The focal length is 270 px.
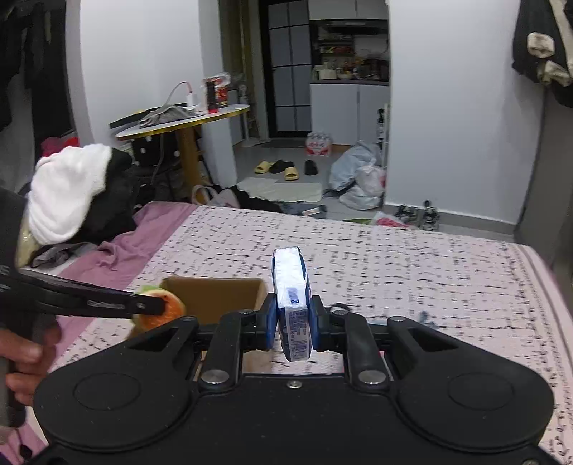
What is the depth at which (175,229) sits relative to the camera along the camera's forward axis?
67.1cm

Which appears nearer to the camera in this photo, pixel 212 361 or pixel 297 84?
pixel 212 361

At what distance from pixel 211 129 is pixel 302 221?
132.7 cm

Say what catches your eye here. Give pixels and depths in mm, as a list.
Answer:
- box (214,293): 352 mm

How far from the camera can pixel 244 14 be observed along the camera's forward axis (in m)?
2.412

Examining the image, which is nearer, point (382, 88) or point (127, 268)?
point (127, 268)

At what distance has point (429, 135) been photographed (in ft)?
4.036

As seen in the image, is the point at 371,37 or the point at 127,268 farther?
the point at 371,37

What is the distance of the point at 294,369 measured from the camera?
12.57 inches

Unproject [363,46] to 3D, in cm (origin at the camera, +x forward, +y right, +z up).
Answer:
(229.3, 74.7, 206.0)

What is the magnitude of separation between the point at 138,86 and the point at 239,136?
172.0 cm

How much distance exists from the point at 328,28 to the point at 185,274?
9.681 ft

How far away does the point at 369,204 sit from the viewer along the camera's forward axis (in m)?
1.553

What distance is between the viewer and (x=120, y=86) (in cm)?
123.1

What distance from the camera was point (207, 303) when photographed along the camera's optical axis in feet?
1.189

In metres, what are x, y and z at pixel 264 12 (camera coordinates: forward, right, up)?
(2.400, -0.361, 2.741)

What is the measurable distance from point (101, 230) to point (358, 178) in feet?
4.550

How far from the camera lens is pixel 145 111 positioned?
1.249 metres
